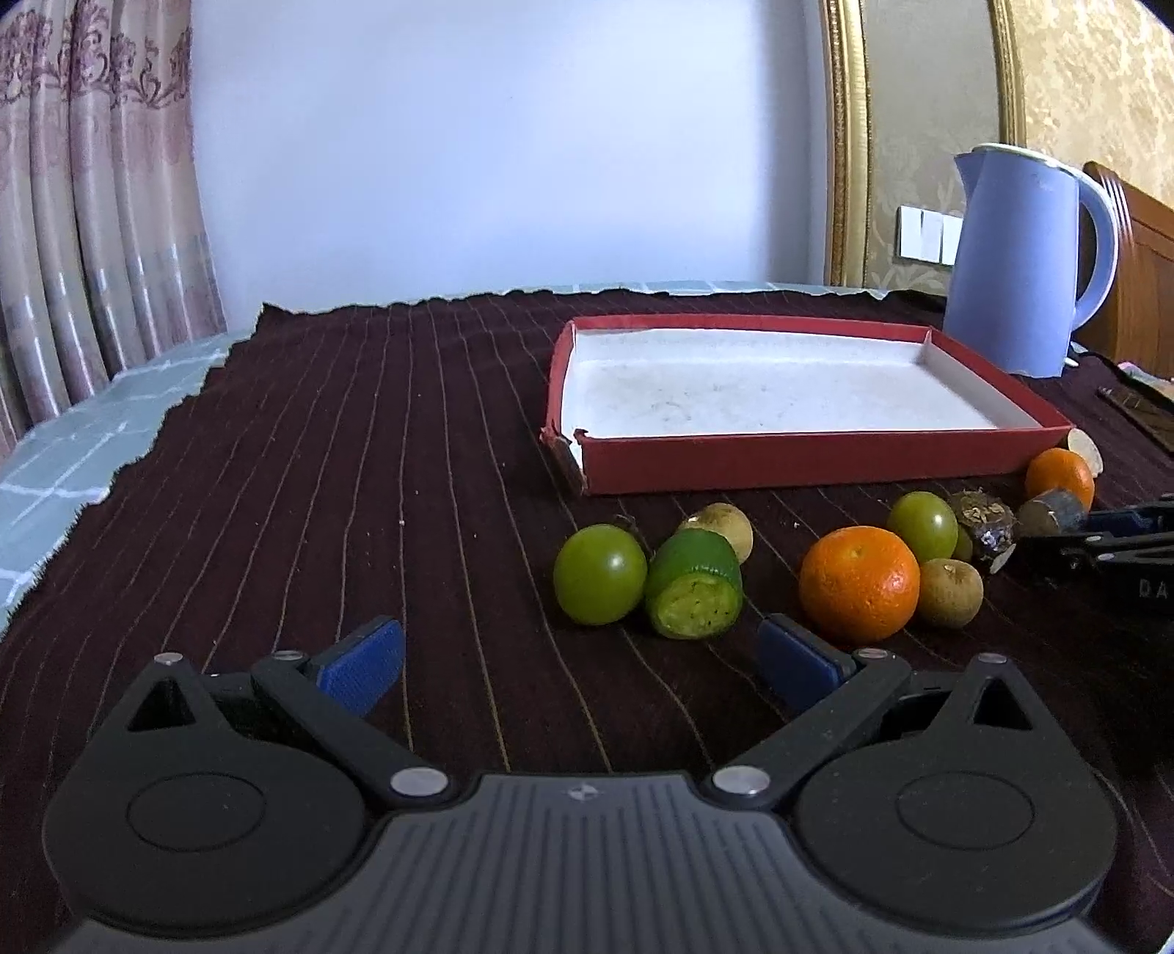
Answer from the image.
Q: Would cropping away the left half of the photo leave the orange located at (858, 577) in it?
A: yes
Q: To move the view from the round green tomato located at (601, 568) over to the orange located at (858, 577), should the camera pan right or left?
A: right
